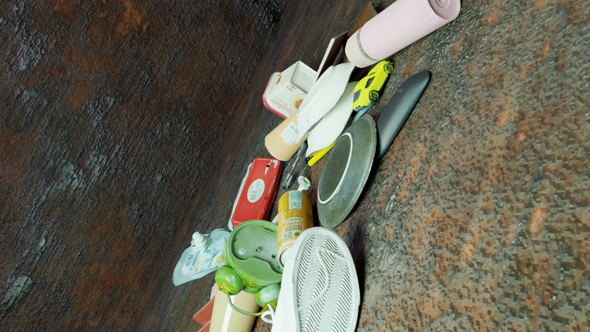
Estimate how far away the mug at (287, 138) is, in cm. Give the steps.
Endpoints: (296, 109), (280, 160)
Physical size: about 11.9 cm
Size in the image = sqrt((296 - 280)^2 + (160 - 109)^2) = 53 px
Focal length: about 420 px
Depth = focal length * physical size / size in the image = 420 * 11.9 / 53 = 94.3 cm
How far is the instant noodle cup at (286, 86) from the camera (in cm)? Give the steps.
Endpoints: (303, 62), (271, 110)
Physical size: about 14.6 cm
Size in the image = sqrt((303 - 271)^2 + (110 - 62)^2) = 58 px
Depth = focal length * physical size / size in the image = 420 * 14.6 / 58 = 105.7 cm
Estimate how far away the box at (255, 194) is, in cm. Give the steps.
Endpoints: (258, 158), (231, 230)
Physical size: about 18.1 cm
Size in the image = sqrt((258 - 231)^2 + (230 - 158)^2) = 77 px
Depth = focal length * physical size / size in the image = 420 * 18.1 / 77 = 98.7 cm
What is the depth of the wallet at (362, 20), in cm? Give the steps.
Endpoints: (374, 5), (343, 54)
Physical size: about 12.1 cm
Size in the image = sqrt((374 - 343)^2 + (54 - 5)^2) = 58 px
Depth = focal length * physical size / size in the image = 420 * 12.1 / 58 = 87.6 cm
